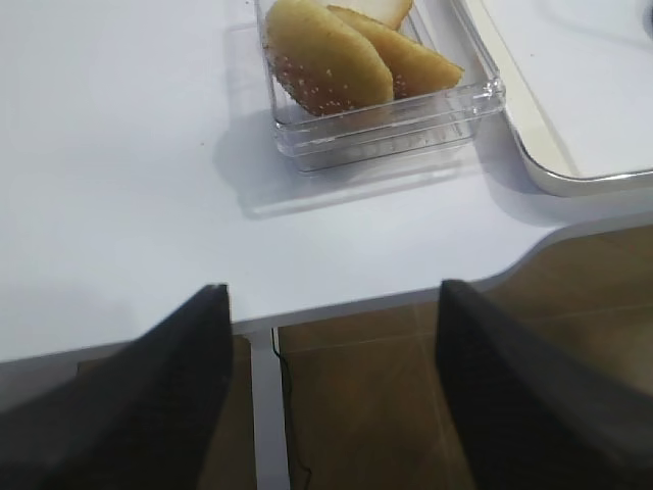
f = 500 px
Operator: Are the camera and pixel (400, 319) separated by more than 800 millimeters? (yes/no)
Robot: Yes.
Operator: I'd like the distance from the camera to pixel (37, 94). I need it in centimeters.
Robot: 40.6 centimeters.
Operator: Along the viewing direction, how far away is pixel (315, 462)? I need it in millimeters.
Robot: 1017 millimeters.
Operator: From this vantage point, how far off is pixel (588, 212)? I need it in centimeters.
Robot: 30.0 centimeters.
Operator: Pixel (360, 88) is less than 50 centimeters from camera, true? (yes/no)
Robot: Yes.
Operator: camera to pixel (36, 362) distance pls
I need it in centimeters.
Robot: 29.3 centimeters.
